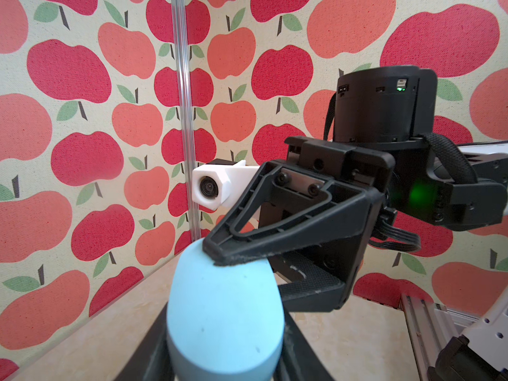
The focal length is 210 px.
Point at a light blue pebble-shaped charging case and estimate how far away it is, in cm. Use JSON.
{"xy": [205, 289], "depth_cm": 7.3}
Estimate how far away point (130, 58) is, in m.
0.668
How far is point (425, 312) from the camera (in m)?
0.540
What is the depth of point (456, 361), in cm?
29.7
